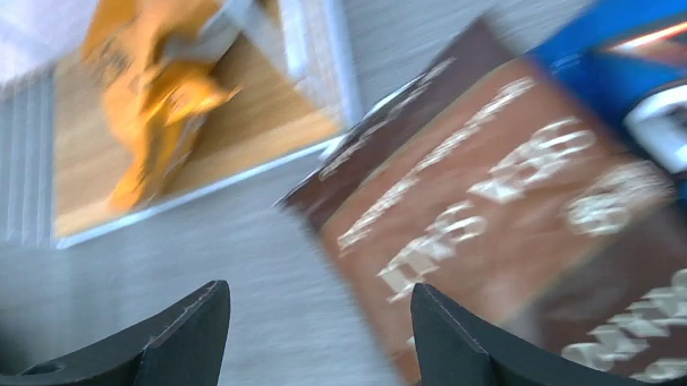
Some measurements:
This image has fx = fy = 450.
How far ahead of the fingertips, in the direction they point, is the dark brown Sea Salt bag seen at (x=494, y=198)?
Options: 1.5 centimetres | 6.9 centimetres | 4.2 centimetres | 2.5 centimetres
6.9 centimetres
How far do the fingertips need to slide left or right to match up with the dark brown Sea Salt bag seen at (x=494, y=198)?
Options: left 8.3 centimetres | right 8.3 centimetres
right 8.3 centimetres
